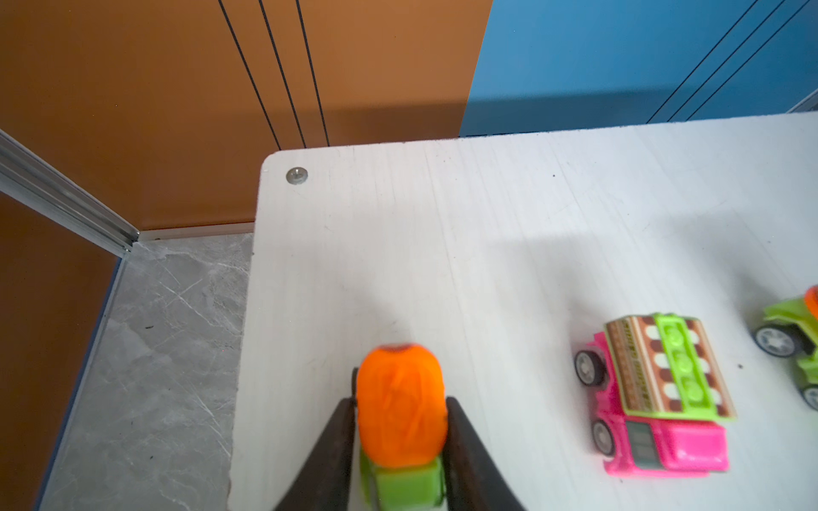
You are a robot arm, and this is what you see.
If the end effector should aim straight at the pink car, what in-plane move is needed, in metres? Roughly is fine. Right 0.08 m and down 0.00 m.
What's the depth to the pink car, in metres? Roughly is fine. Around 0.09 m.
